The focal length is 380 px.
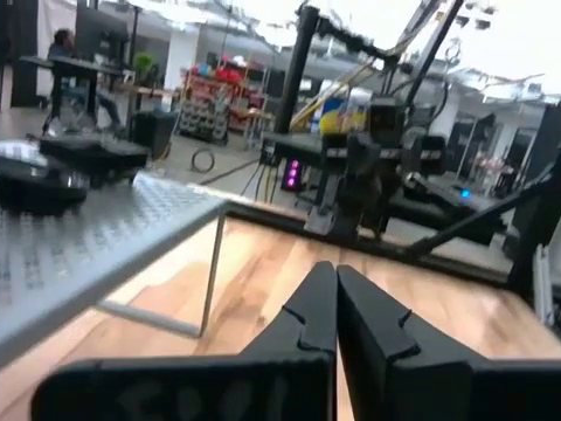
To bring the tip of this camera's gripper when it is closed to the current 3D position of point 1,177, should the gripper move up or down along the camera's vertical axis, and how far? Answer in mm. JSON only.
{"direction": "up", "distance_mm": 38}

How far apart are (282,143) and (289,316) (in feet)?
3.02

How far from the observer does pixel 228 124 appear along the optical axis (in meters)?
3.41

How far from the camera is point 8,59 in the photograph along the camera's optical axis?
10.393 ft

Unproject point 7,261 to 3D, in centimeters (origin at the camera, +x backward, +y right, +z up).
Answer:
(-18.0, -12.5, -2.3)

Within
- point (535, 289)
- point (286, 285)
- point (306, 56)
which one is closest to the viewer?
point (286, 285)

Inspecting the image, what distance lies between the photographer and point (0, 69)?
319.7 centimetres

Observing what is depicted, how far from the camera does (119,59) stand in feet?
9.44

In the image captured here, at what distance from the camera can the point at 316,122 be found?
3.894 ft

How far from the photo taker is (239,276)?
0.47m

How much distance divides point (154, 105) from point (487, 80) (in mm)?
2822

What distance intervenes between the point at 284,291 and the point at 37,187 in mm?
300

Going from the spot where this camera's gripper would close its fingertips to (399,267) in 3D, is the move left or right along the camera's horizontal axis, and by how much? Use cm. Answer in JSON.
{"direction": "right", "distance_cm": 17.2}

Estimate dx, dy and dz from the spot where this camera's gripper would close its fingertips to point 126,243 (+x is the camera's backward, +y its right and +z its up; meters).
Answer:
(-0.114, -0.105, 0.001)

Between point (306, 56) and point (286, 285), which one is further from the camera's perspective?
point (306, 56)

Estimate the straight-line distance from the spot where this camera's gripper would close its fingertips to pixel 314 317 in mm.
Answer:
38

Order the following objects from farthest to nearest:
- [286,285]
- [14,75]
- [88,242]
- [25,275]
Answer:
[14,75]
[286,285]
[88,242]
[25,275]

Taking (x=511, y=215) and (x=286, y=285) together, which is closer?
(x=286, y=285)

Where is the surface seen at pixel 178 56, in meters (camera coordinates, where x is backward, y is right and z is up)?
(-3.453, -0.909, 1.375)

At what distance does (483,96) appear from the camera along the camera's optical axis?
10.727 feet

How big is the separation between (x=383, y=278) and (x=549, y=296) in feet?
1.01

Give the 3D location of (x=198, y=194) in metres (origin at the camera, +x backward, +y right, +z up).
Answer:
(-0.335, -0.071, 0.014)

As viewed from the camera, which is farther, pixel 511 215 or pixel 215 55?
pixel 215 55

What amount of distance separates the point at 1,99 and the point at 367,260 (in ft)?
12.28

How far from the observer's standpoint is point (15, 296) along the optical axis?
0.521 ft

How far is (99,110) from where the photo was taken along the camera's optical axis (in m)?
2.59

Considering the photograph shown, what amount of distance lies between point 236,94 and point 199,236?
119.50 inches
